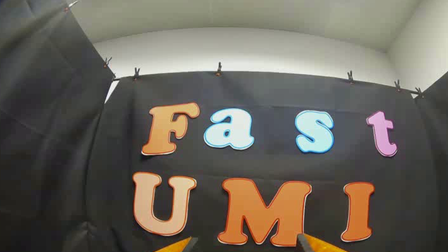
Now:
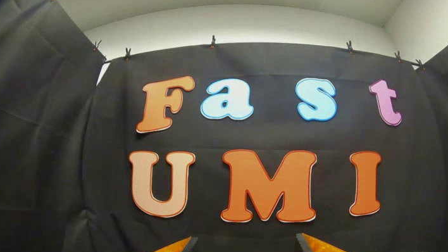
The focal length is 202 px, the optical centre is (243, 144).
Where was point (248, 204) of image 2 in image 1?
[244, 228]
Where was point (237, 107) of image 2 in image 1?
[238, 137]
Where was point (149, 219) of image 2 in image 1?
[148, 236]
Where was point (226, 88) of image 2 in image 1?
[229, 118]
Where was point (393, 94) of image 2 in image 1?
[390, 125]
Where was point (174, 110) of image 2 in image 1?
[178, 136]
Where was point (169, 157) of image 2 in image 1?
[171, 180]
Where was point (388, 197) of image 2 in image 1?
[379, 225]
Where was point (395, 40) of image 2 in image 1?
[396, 66]
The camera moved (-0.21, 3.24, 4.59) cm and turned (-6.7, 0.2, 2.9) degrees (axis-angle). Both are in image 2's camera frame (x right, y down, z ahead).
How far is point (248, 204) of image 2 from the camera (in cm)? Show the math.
Match in image 1: (244, 228)
Lens distortion: too large to triangulate
Depth ~ 67.3 cm
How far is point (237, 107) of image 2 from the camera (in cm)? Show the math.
Match in image 1: (238, 137)
Lens distortion: too large to triangulate
Depth ~ 78.5 cm
